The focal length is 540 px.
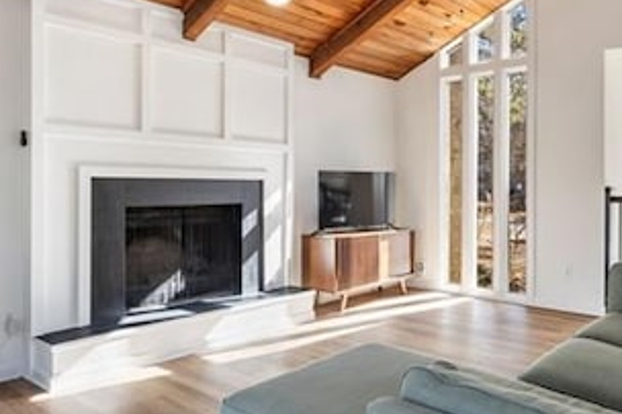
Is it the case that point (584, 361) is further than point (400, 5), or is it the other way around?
point (400, 5)

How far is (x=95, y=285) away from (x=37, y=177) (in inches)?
32.3

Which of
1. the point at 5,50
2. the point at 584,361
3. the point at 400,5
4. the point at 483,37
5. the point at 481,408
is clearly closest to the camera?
the point at 481,408

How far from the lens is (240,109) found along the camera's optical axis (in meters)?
4.91

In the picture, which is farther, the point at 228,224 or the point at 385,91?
the point at 385,91

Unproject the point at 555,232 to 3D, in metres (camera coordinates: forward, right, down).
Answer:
(4.87, 2.40, 0.25)

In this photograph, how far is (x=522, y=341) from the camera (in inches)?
157

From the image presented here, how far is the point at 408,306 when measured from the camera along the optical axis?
17.6 ft

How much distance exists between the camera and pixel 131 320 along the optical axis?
4191 millimetres

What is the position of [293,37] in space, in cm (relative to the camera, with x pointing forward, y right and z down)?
(521, -12, -162)

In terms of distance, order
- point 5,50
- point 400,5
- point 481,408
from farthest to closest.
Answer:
1. point 400,5
2. point 5,50
3. point 481,408

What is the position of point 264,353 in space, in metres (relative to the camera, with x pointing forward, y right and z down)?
(4.10, -0.28, 1.05)

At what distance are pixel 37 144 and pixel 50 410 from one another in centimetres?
163

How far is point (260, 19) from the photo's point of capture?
4821 mm

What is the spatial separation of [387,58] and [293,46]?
1.17 metres

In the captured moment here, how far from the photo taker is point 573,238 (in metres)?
4.73

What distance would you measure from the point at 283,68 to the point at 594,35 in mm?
2925

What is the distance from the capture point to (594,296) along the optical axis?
457cm

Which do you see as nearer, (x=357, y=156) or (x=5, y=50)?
(x=5, y=50)

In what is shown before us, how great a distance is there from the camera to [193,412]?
317 cm

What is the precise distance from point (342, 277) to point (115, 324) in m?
1.99

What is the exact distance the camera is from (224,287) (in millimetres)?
4862

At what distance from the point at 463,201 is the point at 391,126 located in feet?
4.32
